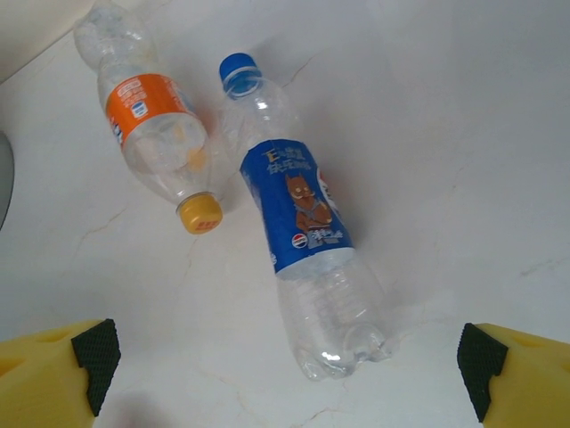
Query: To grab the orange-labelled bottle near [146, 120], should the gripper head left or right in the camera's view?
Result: Left.
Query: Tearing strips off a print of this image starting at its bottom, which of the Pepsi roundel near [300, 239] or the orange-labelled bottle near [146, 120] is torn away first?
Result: The Pepsi roundel.
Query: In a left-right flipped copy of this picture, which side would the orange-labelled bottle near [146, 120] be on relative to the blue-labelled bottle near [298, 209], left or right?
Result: Right.
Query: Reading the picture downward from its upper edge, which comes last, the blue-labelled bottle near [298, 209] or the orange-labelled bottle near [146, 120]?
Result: The blue-labelled bottle.
